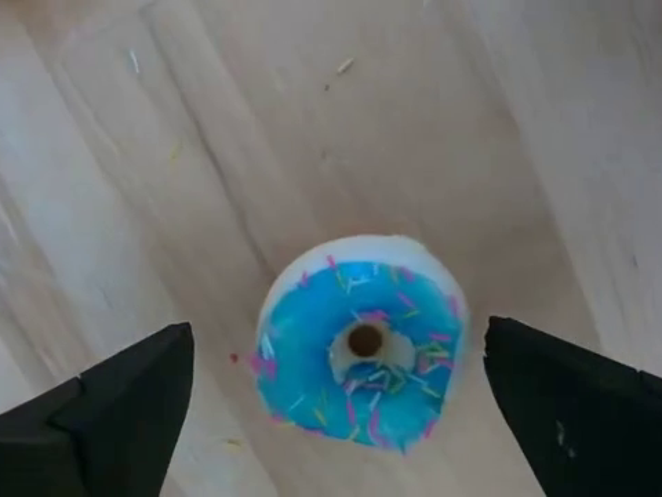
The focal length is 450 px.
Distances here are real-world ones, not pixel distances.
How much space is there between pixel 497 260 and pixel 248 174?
6.4 centimetres

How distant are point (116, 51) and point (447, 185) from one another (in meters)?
0.09

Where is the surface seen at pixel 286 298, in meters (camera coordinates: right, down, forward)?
(-0.010, 0.011, 0.096)

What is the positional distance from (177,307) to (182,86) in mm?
54

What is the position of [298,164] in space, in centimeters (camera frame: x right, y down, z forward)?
(-0.8, -2.0, 10.8)

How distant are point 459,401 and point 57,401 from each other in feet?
0.31

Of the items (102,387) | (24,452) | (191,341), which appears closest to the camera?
(24,452)

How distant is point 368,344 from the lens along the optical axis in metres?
0.11

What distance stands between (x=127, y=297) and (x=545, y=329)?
10.6 centimetres

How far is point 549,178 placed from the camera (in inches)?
4.36

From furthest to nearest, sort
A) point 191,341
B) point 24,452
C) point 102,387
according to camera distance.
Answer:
point 191,341
point 102,387
point 24,452

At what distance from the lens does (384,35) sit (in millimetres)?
104

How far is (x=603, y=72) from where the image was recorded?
108 mm

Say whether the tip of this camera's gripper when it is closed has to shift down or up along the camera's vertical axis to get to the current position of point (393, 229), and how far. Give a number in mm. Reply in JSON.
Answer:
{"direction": "up", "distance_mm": 25}

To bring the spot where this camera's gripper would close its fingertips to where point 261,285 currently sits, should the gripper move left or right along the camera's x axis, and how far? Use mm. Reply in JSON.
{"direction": "left", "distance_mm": 19}

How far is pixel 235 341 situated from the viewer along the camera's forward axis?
0.11 meters

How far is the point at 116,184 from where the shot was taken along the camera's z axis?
0.11 metres

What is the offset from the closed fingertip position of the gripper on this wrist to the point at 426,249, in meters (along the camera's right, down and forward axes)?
(0.022, -0.020, 0.002)

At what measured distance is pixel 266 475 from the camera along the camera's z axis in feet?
0.39

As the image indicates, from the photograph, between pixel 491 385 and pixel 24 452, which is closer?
pixel 24 452

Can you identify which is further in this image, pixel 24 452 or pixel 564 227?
pixel 564 227

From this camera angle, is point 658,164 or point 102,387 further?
point 658,164

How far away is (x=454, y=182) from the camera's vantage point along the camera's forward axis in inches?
4.32

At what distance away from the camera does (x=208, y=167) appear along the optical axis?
10.7 cm

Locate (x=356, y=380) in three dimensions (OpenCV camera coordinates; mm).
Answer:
(5, 29, 99)

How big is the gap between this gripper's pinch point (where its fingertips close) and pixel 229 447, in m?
0.04

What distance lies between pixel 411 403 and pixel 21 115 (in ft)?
0.37
